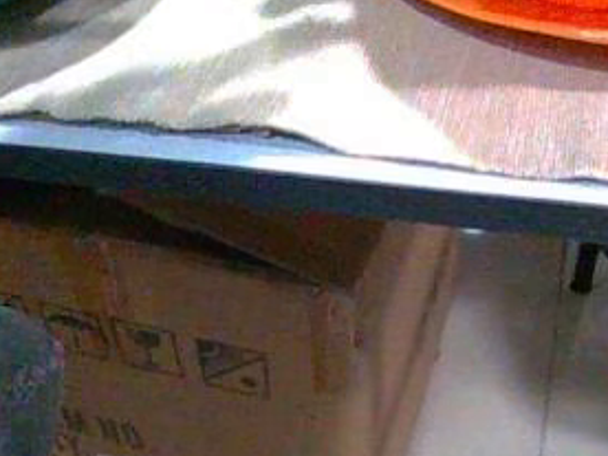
**Question:** Can you tell me which is farther away, pixel 267,236 or pixel 335,16?
**Answer:** pixel 267,236

**Question:** Let me know the depth of pixel 212,397. Round it.
**Answer:** 63 cm

**Question:** Pixel 494,424: how much farther than pixel 179,60? Round it.
**Answer:** 61 cm

**Question:** Checking: how far is pixel 234,47 from my camera right now? Round it.
**Answer:** 33 cm

